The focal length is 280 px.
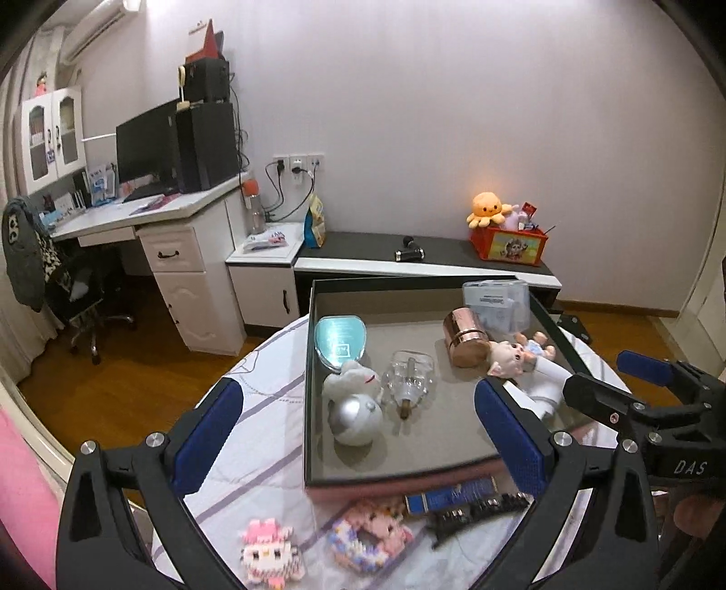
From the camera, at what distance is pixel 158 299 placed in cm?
157.3

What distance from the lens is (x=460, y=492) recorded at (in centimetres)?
17.5

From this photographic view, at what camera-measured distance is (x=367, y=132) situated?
3.584ft

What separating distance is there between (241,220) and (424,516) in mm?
1299

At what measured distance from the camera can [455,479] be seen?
0.172 meters

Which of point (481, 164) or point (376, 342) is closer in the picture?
point (376, 342)

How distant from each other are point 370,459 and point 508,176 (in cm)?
137.8

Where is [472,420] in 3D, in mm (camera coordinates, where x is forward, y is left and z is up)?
(240, -114, -119)

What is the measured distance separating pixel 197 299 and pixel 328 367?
3.267ft

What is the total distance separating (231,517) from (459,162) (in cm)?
138.8

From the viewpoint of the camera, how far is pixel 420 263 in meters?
1.122

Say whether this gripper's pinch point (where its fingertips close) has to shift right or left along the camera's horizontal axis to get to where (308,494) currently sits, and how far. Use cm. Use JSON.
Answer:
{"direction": "left", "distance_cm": 3.4}

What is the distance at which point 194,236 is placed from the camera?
33.82 inches

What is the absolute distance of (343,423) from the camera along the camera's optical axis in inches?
7.98

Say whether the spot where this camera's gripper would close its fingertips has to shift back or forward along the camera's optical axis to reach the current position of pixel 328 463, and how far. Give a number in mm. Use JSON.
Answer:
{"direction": "forward", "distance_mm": 78}

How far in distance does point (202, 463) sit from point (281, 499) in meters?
0.159

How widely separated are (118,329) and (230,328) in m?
0.979

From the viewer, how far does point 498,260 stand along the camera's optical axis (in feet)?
3.817

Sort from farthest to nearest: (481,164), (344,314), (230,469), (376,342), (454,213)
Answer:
(454,213)
(481,164)
(344,314)
(376,342)
(230,469)

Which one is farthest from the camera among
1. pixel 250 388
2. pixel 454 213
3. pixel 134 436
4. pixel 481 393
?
pixel 454 213

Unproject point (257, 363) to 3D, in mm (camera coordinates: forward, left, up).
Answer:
(302, 114, -74)

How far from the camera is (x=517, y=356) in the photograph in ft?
0.858

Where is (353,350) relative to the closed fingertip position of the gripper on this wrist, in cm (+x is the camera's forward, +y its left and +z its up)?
(14.2, 0.3, -1.6)

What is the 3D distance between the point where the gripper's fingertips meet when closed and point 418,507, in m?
0.140

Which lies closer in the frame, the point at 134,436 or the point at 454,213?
the point at 134,436

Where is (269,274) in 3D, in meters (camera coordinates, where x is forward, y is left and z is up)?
(1.106, 0.357, 0.101)

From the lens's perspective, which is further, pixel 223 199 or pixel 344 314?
pixel 223 199
